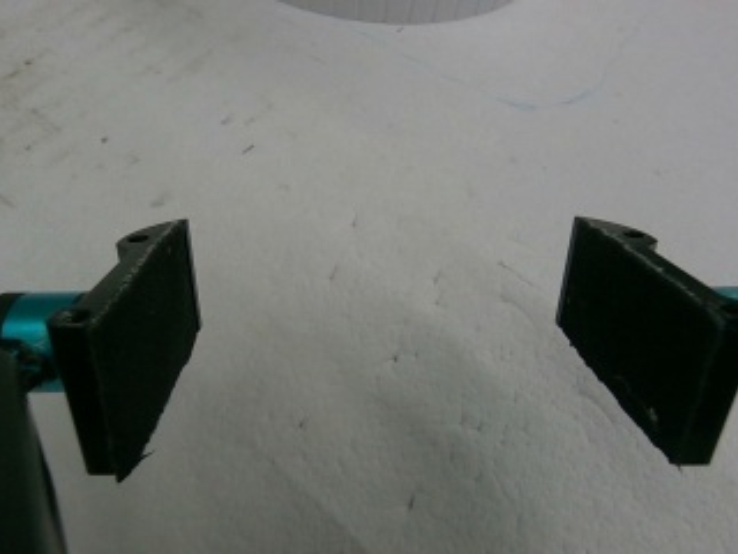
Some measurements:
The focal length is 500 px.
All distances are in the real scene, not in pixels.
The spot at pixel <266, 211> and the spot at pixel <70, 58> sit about 3.8 in from each other.
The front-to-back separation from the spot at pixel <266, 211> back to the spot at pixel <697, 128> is 1.8 in.
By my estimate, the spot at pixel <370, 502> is 4.1 in from the camera.
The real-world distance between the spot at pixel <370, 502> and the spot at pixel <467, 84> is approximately 5.8 in.
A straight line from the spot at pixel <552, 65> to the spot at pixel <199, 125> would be 5.3 in long.
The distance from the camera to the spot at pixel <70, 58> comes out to 6.6 in.
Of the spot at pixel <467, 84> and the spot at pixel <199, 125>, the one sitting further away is the spot at pixel <467, 84>.
